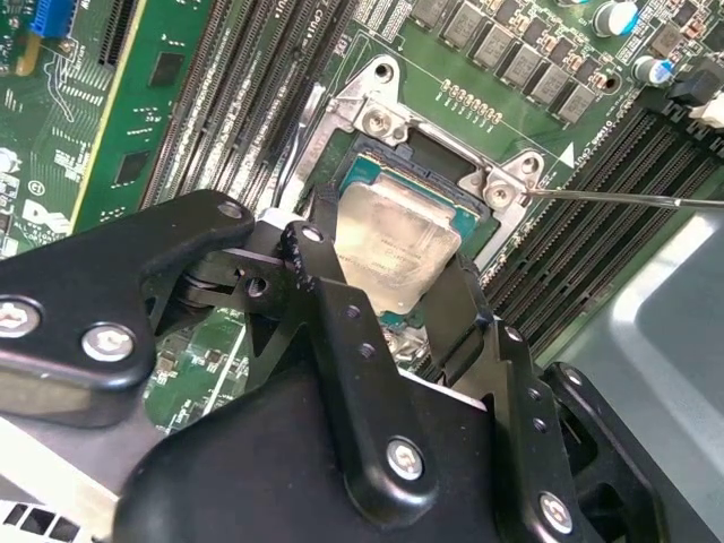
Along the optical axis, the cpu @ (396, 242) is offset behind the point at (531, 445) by sixty-six millimetres.
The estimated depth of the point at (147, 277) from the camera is seventy-five millimetres.
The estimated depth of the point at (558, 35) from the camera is one hundred twenty-eight millimetres.
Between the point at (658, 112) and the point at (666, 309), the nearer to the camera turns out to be the point at (658, 112).
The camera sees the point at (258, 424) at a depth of sixty-three millimetres.
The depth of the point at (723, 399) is one hundred twenty-seven millimetres.
